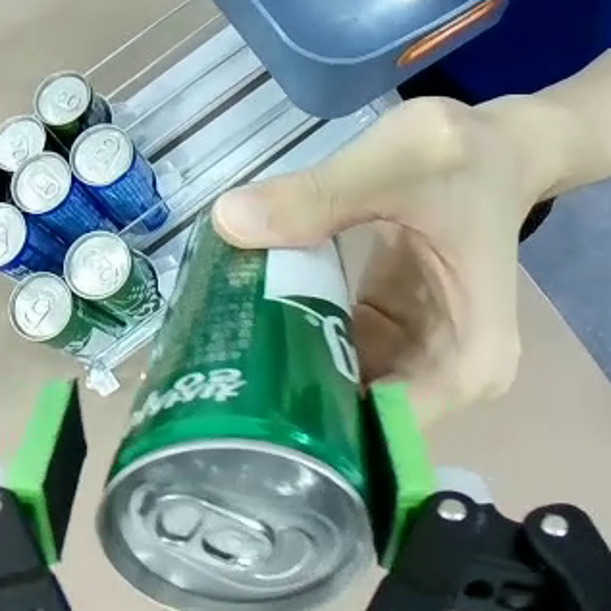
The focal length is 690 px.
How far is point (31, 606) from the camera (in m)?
0.092
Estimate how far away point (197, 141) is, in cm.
67.3
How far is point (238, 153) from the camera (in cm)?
66.2
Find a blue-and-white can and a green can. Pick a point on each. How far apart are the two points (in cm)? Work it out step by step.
Blue-and-white can: pixel (108, 164), depth: about 53.2 cm
Green can: pixel (108, 274), depth: about 50.2 cm
Difference in the image plane: about 8.3 cm
Depth difference = 53.2 - 50.2 = 3.0 cm
Distance = sqrt(difference in the image plane^2 + depth difference^2) = sqrt(8.3^2 + 3.0^2) = 8.8 cm
